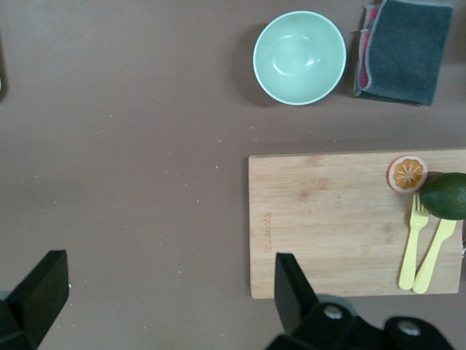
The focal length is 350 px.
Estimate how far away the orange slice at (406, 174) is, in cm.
50.8
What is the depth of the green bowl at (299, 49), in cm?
45.2
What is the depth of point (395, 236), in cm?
54.0
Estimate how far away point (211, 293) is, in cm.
58.5
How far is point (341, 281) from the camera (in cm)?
55.9
